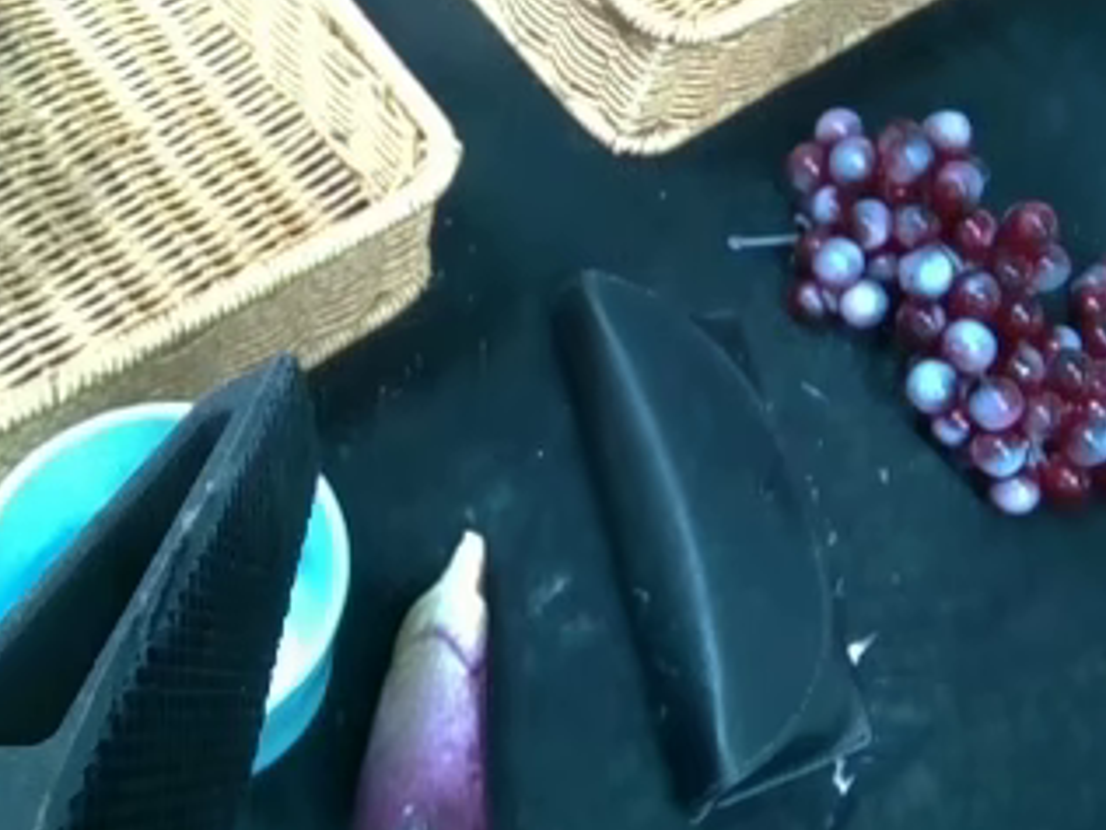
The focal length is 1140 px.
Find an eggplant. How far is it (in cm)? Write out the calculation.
Pixel: (418, 807)
Edge pixels: (359, 787), (485, 784)
Size in pixels = sqrt((485 - 359)^2 + (787 - 784)^2) = 126 px
Real size: about 3.3 cm
Depth = focal length * real size / size in pixels = 1140 * 3.3 / 126 = 29.9 cm
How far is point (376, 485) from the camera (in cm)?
36.5
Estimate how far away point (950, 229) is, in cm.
42.0
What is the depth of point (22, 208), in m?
0.37
